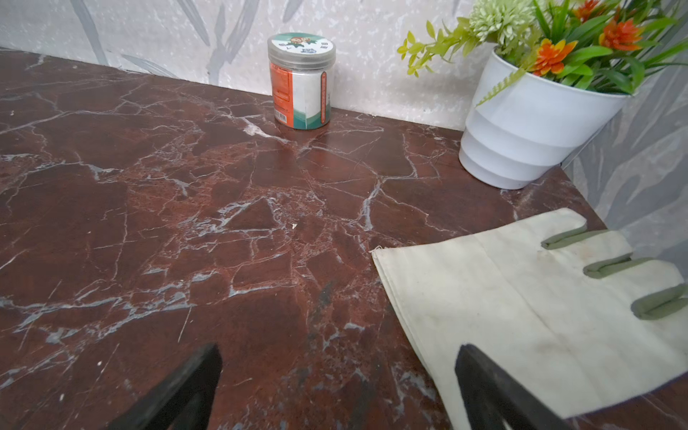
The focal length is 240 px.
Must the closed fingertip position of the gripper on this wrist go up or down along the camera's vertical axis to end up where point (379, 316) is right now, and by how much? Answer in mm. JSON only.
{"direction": "down", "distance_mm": 20}

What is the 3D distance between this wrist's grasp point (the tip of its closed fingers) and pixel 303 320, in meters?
0.084

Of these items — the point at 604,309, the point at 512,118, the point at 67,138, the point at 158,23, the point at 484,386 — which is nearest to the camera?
the point at 484,386

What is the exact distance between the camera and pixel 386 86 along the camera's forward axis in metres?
0.399

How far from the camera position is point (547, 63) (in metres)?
0.212

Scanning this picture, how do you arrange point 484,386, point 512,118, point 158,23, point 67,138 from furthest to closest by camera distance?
point 158,23 → point 67,138 → point 512,118 → point 484,386

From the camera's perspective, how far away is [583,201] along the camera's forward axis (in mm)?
300

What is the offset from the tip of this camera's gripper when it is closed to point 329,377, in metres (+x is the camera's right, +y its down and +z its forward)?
(-0.003, 0.045, 0.058)

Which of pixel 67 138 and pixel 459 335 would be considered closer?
pixel 459 335

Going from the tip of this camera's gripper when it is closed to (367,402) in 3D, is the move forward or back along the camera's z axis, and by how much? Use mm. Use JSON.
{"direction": "forward", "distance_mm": 52}

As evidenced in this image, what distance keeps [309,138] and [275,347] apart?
24.4 centimetres

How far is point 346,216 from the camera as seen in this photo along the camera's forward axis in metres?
0.242

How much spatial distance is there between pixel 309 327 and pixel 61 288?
0.176 meters

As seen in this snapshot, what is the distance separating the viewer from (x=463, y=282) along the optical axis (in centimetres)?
20.0

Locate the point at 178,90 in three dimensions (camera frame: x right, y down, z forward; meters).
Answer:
(-0.241, -0.183, 0.372)

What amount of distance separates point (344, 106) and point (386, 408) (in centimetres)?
40.5

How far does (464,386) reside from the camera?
0.290 ft

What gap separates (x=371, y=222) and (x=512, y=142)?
167mm

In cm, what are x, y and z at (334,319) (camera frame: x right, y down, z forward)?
(-0.1, 7.0, 17.7)

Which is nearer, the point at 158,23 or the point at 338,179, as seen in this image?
the point at 338,179

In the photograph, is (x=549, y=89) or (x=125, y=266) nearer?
(x=125, y=266)

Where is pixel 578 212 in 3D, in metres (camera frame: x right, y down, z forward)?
(0.286, -0.005, 0.284)

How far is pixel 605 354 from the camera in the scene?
0.168 metres

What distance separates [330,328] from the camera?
6.77 inches

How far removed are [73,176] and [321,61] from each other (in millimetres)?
279

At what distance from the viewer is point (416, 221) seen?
0.812 ft

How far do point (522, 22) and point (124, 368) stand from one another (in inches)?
16.13
